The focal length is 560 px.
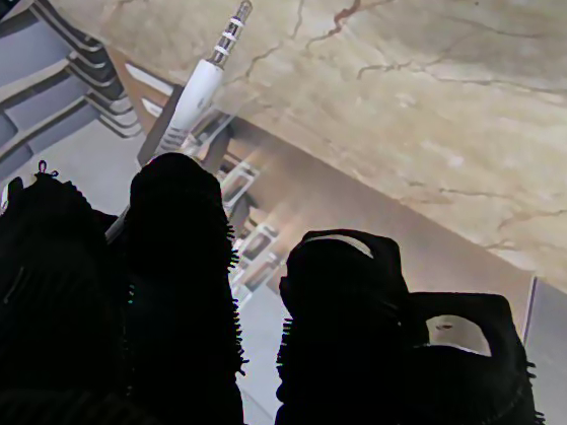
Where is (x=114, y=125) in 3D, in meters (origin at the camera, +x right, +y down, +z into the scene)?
(-0.245, -0.126, 0.772)

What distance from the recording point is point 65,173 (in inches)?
29.43

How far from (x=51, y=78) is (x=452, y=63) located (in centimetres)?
75.0

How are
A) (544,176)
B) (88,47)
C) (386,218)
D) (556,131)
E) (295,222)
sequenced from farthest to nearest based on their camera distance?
(88,47)
(295,222)
(386,218)
(544,176)
(556,131)

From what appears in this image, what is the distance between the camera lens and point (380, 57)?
1.093ft

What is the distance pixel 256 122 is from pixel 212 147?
0.276ft

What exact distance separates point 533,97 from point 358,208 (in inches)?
10.69

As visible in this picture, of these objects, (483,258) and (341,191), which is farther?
(341,191)

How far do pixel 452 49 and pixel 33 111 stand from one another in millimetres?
746

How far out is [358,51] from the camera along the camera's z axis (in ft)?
1.13

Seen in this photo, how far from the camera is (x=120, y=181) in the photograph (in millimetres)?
703

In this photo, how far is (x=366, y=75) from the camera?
362mm

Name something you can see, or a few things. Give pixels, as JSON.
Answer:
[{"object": "jack plug", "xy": [209, 72]}]

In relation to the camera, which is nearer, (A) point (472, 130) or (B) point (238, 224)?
(A) point (472, 130)

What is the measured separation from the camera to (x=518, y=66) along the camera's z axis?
266 mm

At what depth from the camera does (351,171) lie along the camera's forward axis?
1.735 ft

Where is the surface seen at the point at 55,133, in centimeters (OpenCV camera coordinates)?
(-35.0, -12.2, 80.6)

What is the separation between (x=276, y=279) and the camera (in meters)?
0.55
